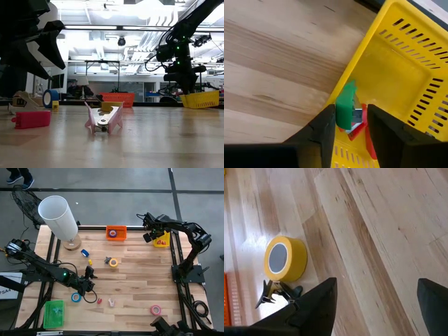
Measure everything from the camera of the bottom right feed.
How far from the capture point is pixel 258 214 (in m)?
0.375

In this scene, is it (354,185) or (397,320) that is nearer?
(397,320)

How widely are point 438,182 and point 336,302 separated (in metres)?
0.148

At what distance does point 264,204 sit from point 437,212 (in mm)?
295

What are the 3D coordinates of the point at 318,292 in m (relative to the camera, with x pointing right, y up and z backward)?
(-0.007, -0.018, -0.088)

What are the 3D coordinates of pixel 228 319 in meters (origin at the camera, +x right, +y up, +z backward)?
(-0.194, -0.123, -0.380)

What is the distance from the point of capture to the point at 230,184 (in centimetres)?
47.5

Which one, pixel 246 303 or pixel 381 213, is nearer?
pixel 381 213

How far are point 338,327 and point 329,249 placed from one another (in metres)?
0.093

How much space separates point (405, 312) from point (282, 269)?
0.162 m

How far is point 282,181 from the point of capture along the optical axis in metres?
0.341

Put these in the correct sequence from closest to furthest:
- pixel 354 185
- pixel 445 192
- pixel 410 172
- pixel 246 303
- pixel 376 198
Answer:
pixel 445 192 < pixel 410 172 < pixel 376 198 < pixel 354 185 < pixel 246 303

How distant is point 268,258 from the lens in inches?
11.34

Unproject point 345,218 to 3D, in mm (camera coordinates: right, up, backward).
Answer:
(12, 40, -240)

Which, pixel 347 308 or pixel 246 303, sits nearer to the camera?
pixel 347 308

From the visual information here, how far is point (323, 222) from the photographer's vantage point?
0.865 feet

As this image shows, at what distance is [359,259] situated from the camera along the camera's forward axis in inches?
8.53

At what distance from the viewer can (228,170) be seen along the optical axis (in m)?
0.495

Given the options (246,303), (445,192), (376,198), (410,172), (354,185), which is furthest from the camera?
(246,303)

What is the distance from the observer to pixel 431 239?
0.170m

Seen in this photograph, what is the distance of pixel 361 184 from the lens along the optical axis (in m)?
0.233

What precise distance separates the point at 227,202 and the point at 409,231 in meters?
0.431

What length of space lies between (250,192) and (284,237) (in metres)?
0.192
